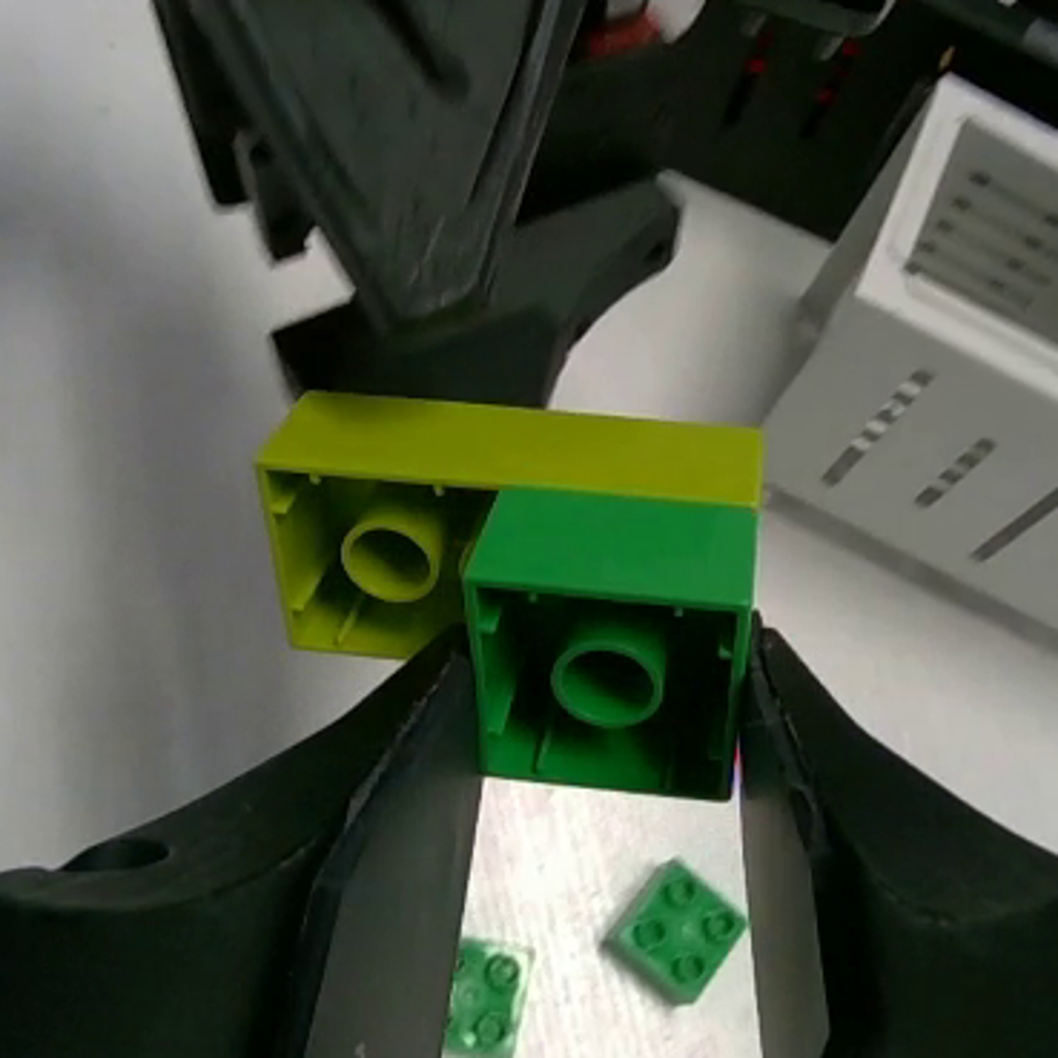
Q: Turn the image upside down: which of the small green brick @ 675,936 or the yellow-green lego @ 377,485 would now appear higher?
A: The small green brick.
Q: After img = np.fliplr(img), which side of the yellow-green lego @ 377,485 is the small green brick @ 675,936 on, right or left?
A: Left.
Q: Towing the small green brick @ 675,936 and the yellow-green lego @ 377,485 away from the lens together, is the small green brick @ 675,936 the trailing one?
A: No.
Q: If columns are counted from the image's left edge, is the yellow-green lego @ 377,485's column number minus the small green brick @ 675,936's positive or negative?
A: Negative.
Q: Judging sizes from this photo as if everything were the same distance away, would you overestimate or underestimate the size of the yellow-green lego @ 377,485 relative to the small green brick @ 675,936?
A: Overestimate.
